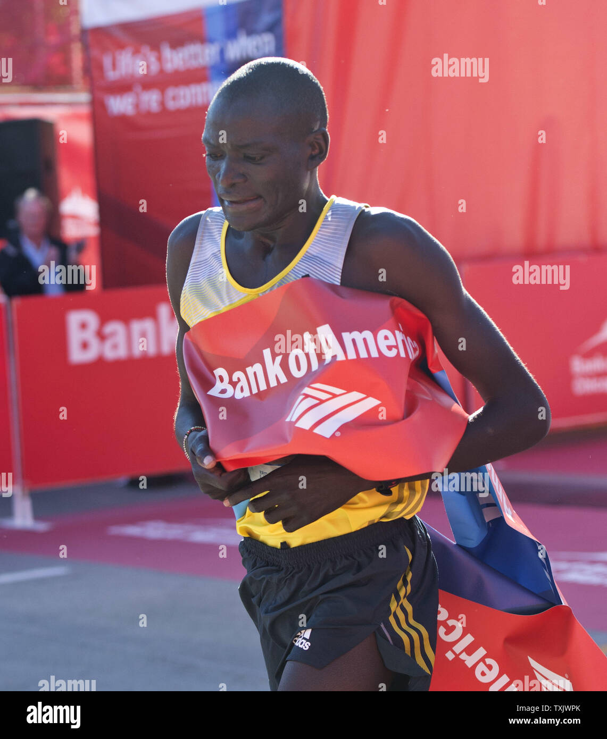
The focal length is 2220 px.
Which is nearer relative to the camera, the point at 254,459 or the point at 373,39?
the point at 254,459

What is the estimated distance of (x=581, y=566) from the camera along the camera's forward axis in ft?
40.0

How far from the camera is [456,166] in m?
19.7

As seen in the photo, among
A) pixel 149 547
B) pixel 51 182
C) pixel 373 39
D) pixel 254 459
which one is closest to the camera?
pixel 254 459

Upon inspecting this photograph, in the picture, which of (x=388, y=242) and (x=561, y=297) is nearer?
(x=388, y=242)

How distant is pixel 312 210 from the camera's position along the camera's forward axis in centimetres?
447

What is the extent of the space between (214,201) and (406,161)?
70.6 inches

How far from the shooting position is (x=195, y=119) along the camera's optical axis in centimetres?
2028

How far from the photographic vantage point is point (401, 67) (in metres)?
18.8

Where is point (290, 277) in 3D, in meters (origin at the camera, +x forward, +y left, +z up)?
(4.34, 0.02, 0.18)

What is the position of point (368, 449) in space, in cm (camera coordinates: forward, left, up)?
(396, -12, -14)

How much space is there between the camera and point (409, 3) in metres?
18.6

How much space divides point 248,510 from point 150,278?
683 inches

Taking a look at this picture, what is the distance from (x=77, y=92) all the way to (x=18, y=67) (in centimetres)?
1658

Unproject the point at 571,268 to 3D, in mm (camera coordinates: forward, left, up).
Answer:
(19422, -2344, 886)

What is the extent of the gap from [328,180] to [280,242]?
14.4 metres

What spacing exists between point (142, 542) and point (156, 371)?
259cm

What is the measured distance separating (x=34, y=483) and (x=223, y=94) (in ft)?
38.8

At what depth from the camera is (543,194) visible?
21.0 m

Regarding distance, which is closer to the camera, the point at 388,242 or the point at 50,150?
the point at 388,242

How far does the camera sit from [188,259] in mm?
4820

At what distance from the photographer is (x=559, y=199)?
21.2 meters

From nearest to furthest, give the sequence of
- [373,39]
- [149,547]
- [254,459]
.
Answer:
[254,459] → [149,547] → [373,39]
